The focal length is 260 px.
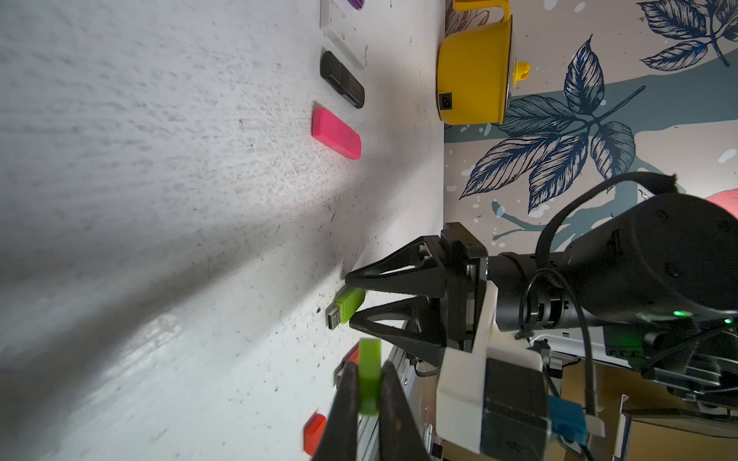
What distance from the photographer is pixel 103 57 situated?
7.6cm

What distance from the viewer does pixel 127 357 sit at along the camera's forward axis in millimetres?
86

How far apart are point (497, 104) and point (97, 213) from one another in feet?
1.780

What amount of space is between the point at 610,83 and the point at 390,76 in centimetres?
50.3

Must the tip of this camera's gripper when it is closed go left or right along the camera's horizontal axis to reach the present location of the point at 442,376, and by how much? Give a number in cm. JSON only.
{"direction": "right", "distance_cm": 3.6}

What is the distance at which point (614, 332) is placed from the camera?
19.8 centimetres

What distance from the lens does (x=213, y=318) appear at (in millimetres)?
113

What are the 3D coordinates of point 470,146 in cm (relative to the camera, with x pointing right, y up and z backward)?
(25.9, 18.7, -65.1)

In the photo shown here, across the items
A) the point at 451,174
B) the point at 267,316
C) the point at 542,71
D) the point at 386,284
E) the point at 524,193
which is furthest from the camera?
the point at 451,174

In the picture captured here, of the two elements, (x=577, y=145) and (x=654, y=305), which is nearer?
(x=654, y=305)

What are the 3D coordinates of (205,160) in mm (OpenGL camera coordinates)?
(-66, 25, -105)

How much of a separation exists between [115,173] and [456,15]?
2.277 ft

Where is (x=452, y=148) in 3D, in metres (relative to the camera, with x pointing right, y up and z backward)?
(0.221, 0.186, -0.672)

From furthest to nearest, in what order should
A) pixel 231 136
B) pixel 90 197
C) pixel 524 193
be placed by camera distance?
pixel 524 193 > pixel 231 136 > pixel 90 197

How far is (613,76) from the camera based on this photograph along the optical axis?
492mm

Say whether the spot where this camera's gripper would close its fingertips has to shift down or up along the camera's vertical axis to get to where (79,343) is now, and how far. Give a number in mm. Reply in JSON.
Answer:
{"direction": "up", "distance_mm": 18}

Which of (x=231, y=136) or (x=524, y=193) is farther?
(x=524, y=193)

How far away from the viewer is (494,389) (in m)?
0.116

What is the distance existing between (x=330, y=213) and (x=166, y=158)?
0.110m

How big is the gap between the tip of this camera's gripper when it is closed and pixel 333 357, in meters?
0.127

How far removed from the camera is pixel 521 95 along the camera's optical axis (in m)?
0.571

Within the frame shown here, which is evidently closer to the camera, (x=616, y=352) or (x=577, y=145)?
(x=616, y=352)

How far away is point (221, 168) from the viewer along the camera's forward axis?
11.2 centimetres

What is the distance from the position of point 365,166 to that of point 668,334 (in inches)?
9.87

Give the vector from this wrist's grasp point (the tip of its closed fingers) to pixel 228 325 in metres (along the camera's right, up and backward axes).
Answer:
(-0.064, 0.007, -0.025)

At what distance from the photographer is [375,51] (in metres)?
0.246
